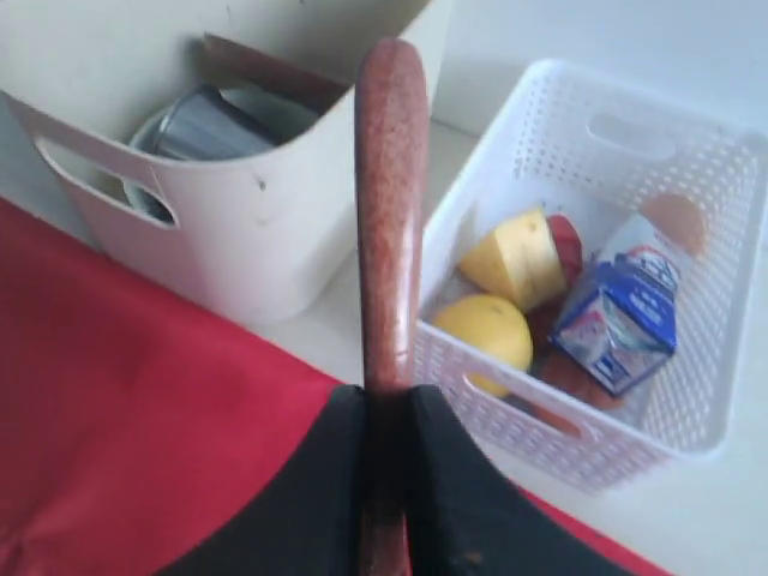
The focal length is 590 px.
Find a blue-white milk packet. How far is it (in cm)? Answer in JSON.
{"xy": [618, 317], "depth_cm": 27.4}
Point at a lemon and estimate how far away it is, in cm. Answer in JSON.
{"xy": [483, 330], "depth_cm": 29.1}
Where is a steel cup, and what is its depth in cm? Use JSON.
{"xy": [198, 126], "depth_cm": 32.8}
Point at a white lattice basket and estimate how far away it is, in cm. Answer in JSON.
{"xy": [720, 240], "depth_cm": 33.5}
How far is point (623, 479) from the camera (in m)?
0.27
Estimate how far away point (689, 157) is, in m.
0.36
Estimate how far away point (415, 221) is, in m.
0.09
